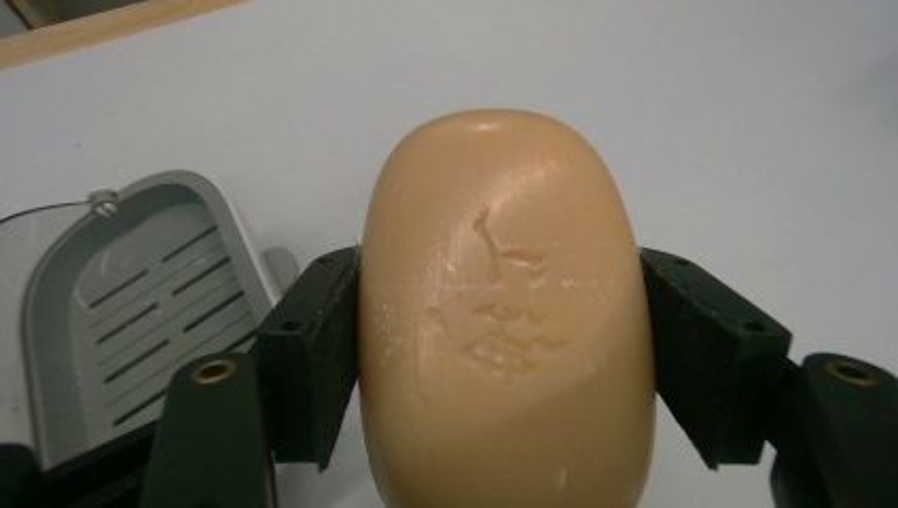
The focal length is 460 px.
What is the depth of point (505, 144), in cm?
8.8
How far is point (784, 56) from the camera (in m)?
0.315
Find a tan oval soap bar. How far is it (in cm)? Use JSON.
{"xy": [507, 341], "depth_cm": 7.5}
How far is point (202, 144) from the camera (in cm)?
25.5
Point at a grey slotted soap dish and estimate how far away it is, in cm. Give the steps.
Location: (151, 295)
Endpoints: (26, 360), (246, 246)
Apparent size = √((246 - 26)² + (360 - 246)²) = 248 px
Physical size ≈ 8.7 cm
Depth = focal length × physical size / apparent size = 460 × 8.7 / 248 = 16.1 cm
